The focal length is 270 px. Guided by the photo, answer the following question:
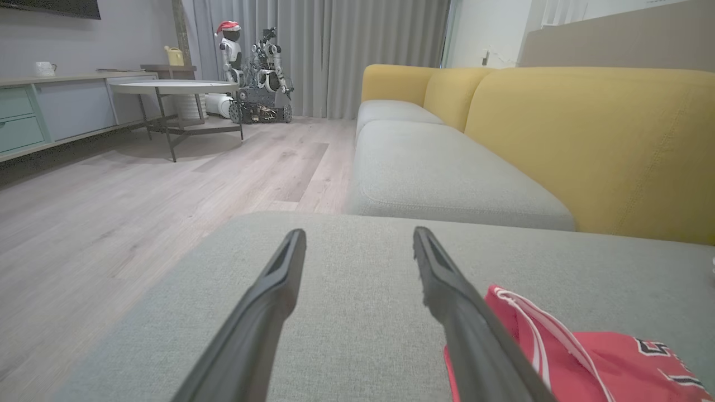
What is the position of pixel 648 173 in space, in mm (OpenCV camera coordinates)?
(615, -83, 549)

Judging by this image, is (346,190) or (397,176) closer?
(397,176)

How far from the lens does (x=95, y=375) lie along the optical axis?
0.228 meters

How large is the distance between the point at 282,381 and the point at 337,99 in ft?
12.333

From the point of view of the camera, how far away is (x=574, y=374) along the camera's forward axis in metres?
0.211

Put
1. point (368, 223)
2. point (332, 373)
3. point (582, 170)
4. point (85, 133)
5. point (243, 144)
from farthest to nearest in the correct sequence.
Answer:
point (243, 144)
point (85, 133)
point (582, 170)
point (368, 223)
point (332, 373)

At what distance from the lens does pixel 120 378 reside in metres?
0.225

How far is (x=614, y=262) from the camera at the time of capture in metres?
0.390

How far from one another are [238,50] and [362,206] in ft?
11.113

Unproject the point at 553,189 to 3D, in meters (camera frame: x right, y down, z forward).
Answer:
(0.580, -0.069, 0.794)

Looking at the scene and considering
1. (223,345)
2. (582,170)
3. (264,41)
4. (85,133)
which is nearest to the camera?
(223,345)

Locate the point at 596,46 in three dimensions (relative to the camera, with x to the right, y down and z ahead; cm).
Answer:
(96.0, -67.3, 104.4)

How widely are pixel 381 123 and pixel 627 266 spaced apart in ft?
4.092

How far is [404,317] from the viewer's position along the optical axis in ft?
0.934

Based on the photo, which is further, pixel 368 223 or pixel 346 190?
pixel 346 190

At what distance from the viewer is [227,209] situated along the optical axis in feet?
4.083

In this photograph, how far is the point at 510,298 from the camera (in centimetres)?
23.6

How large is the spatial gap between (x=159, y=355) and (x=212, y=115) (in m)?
3.586

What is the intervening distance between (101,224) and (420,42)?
11.668 ft

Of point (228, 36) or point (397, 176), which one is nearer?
point (397, 176)

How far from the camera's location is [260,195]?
4.606ft

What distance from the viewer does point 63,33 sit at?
5.583 feet

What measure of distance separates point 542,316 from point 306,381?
0.209 metres
